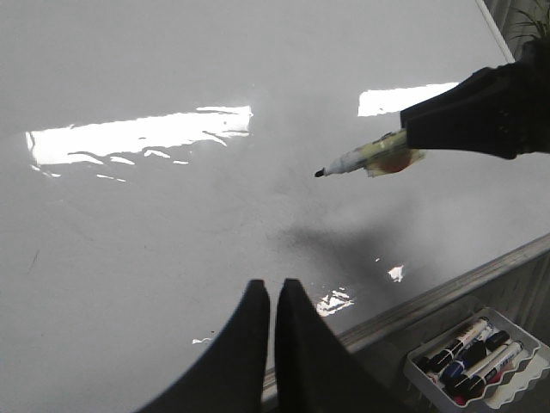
TCP lateral offset to the marker located at (x=387, y=155):
Right by 8.6 cm.
